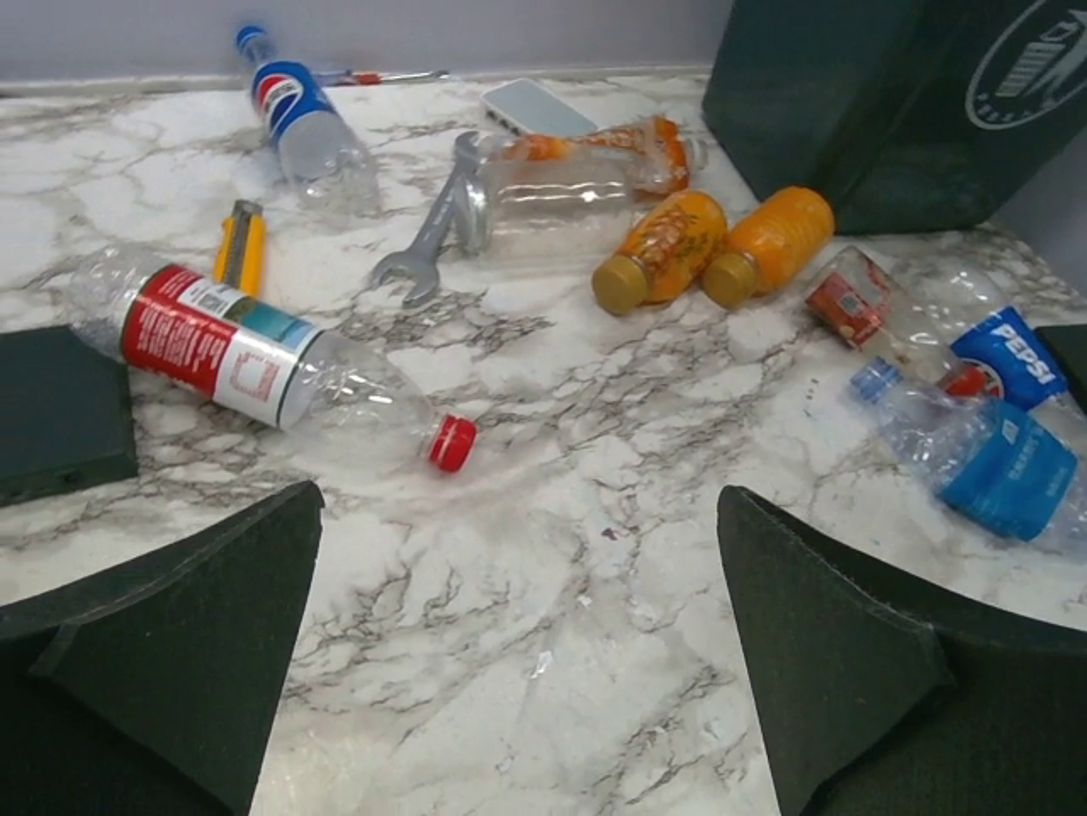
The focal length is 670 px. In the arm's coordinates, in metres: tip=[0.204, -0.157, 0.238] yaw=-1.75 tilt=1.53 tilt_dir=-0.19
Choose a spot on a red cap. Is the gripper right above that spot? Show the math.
Red cap: at (454, 441)
Spot straight below the gripper: (447, 729)
Gap right in the image ≈ -0.011 m
Gap up in the image ≈ 0.145 m
Image right, in the arm's axes = (cos(yaw), sin(yaw)) = (cos(-1.75), sin(-1.75)) = (-0.178, -0.984)
Image up, in the arm's axes = (-sin(yaw), cos(yaw)) = (0.984, -0.178)
Move = gap right × image right + gap up × image up = -0.011 × (-0.178, -0.984) + 0.145 × (0.984, -0.178) = (0.145, -0.015) m
Goal = tip + move = (0.204, -0.157) + (0.145, -0.015) = (0.349, -0.172) m
Distance to move = √(0.145² + (-0.015)²) = 0.146 m
Lined up (within 0.02 m)? 0.146 ≥ 0.02, so no
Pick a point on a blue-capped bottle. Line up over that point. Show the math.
Blue-capped bottle: at (326, 162)
Spot straight below the gripper: (447, 729)
Gap right in the image ≈ -0.122 m
Gap up in the image ≈ 0.361 m
Image right, in the arm's axes = (cos(yaw), sin(yaw)) = (cos(-1.75), sin(-1.75)) = (-0.178, -0.984)
Image up, in the arm's axes = (-sin(yaw), cos(yaw)) = (0.984, -0.178)
Move = gap right × image right + gap up × image up = -0.122 × (-0.178, -0.984) + 0.361 × (0.984, -0.178) = (0.377, 0.056) m
Goal = tip + move = (0.204, -0.157) + (0.377, 0.056) = (0.581, -0.101) m
Distance to move = √(0.377² + 0.056²) = 0.381 m
Lined up to begin with (within 0.02 m)? 0.381 ≥ 0.02, so no
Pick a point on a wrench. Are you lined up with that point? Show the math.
Wrench: at (416, 262)
Spot straight below the gripper: (447, 729)
Gap right in the image ≈ -0.051 m
Gap up in the image ≈ 0.317 m
Image right, in the arm's axes = (cos(yaw), sin(yaw)) = (cos(-1.75), sin(-1.75)) = (-0.178, -0.984)
Image up, in the arm's axes = (-sin(yaw), cos(yaw)) = (0.984, -0.178)
Move = gap right × image right + gap up × image up = -0.051 × (-0.178, -0.984) + 0.317 × (0.984, -0.178) = (0.321, -0.006) m
Goal = tip + move = (0.204, -0.157) + (0.321, -0.006) = (0.525, -0.163) m
Distance to move = √(0.321² + (-0.006)²) = 0.321 m
Lined up (within 0.02 m)? 0.321 ≥ 0.02, so no
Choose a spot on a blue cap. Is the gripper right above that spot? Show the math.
Blue cap: at (873, 381)
Spot straight below the gripper: (447, 729)
Gap right in the image ≈ 0.292 m
Gap up in the image ≈ 0.243 m
Image right, in the arm's axes = (cos(yaw), sin(yaw)) = (cos(-1.75), sin(-1.75)) = (-0.178, -0.984)
Image up, in the arm's axes = (-sin(yaw), cos(yaw)) = (0.984, -0.178)
Move = gap right × image right + gap up × image up = 0.292 × (-0.178, -0.984) + 0.243 × (0.984, -0.178) = (0.187, -0.331) m
Goal = tip + move = (0.204, -0.157) + (0.187, -0.331) = (0.391, -0.488) m
Distance to move = √(0.187² + (-0.331)²) = 0.380 m
Lined up (within 0.02 m)? 0.380 ≥ 0.02, so no
